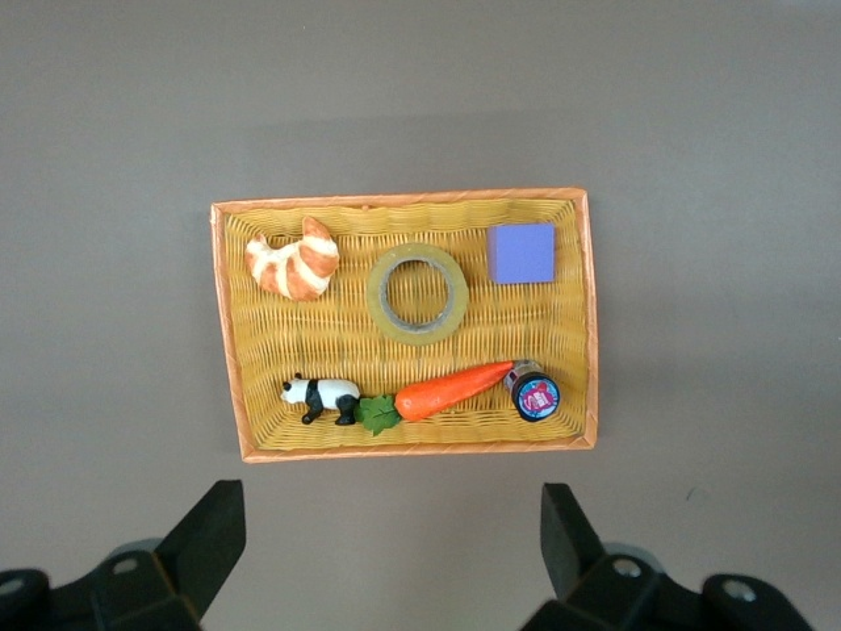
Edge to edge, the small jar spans 4.4 cm.
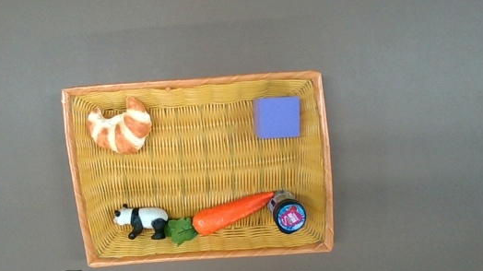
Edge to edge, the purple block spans 7.0 cm.
